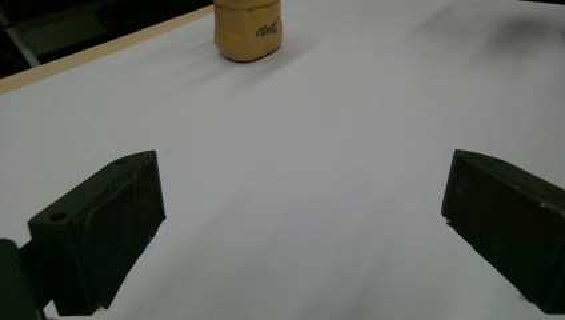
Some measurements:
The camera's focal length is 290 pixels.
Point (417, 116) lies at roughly 0.26 m from the camera.
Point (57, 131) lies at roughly 0.26 m from the camera.
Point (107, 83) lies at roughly 0.32 m from the camera.
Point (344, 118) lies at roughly 0.26 m from the camera.
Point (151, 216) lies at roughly 0.09 m from the camera.
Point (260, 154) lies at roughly 0.23 m from the camera.
